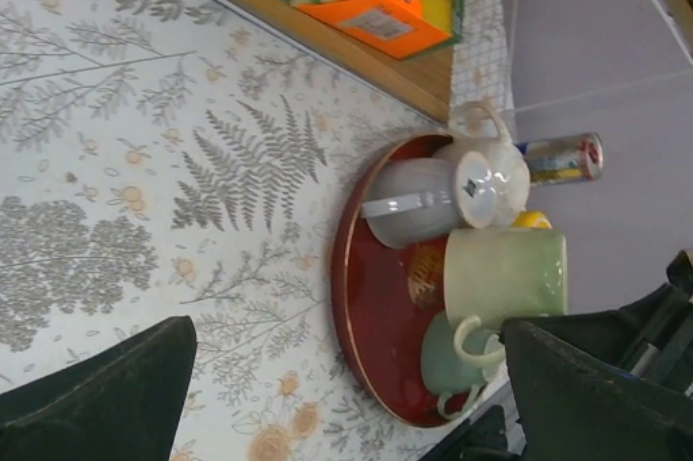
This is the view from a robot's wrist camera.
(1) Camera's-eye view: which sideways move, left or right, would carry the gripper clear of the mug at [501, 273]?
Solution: left
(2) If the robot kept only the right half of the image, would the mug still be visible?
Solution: yes
